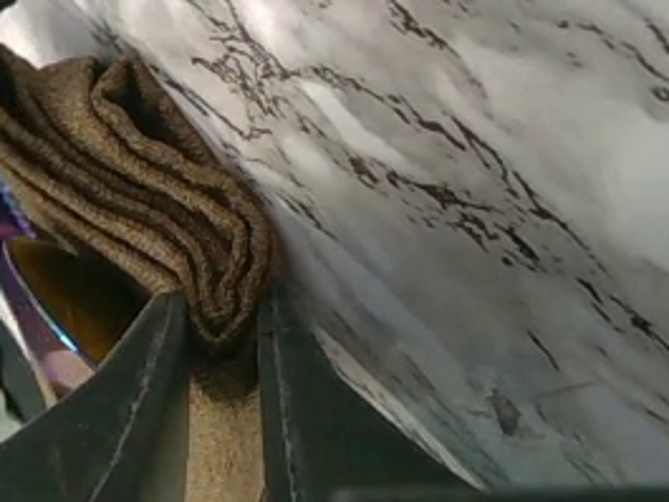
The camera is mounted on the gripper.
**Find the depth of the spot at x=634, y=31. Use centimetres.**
7.7 centimetres

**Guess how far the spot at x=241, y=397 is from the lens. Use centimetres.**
15.5 centimetres

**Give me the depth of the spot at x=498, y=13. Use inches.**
3.5 inches

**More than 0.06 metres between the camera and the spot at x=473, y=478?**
yep

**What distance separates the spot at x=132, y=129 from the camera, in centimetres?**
15.4 centimetres

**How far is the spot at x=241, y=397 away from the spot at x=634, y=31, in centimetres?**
9.6 centimetres

